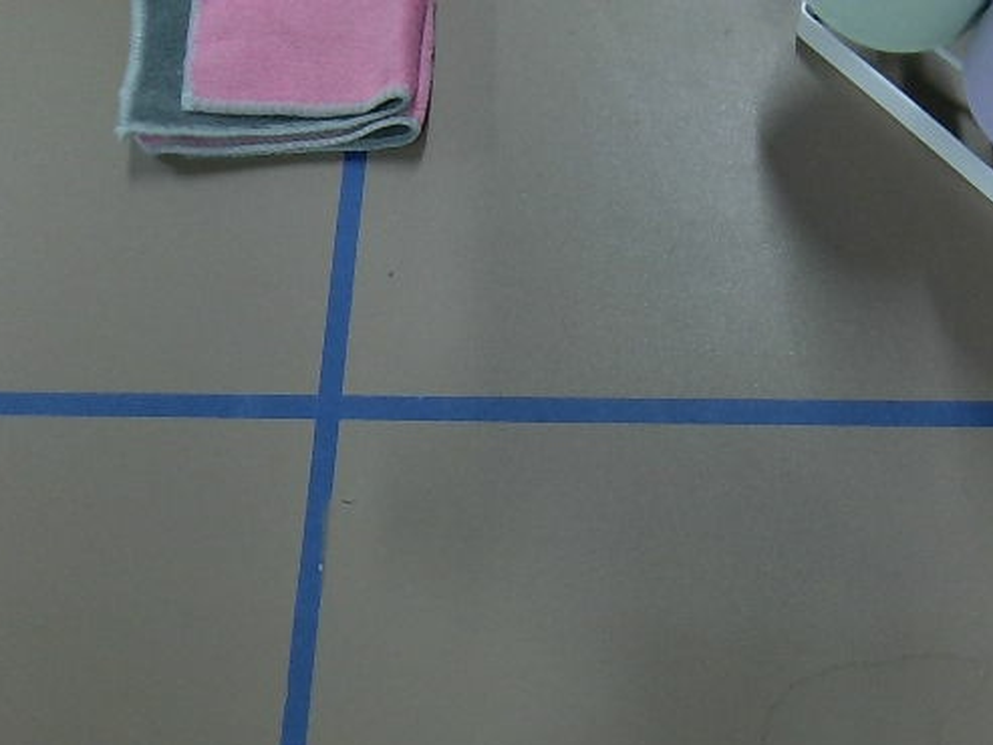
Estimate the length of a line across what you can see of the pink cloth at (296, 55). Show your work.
Actual span ≈ 10.6 cm
Opposite edges: (188, 50), (429, 62)
Apparent span = √((429 - 188)² + (62 - 50)²) = 241 px
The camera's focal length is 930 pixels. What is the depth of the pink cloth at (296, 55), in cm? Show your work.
Distance = focal length × actual span / apparent span = 930 × 10.6 / 241 = 40.9 cm
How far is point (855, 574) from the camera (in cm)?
34.1
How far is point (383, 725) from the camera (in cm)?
34.8
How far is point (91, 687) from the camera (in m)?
0.362
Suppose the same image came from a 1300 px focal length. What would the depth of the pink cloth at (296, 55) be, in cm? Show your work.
Distance = focal length × actual span / apparent span = 1300 × 10.6 / 241 = 57.2 cm
